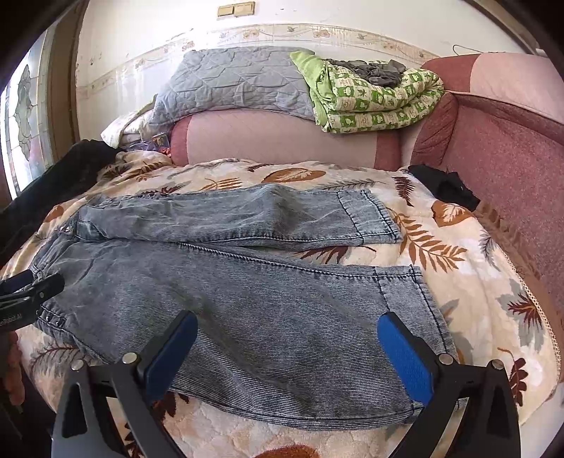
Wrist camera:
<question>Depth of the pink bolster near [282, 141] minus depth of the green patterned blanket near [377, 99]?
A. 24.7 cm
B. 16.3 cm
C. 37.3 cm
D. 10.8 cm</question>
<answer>B.</answer>
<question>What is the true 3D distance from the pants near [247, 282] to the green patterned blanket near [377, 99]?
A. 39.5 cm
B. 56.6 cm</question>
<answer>B.</answer>
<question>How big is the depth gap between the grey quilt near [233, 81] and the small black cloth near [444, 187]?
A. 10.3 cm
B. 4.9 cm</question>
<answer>A.</answer>
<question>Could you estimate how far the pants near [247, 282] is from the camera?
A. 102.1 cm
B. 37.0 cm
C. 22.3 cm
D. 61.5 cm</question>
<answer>C.</answer>
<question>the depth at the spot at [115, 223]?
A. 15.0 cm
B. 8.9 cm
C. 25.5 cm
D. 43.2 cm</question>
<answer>C.</answer>
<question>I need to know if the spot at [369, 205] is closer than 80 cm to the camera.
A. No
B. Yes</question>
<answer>B.</answer>
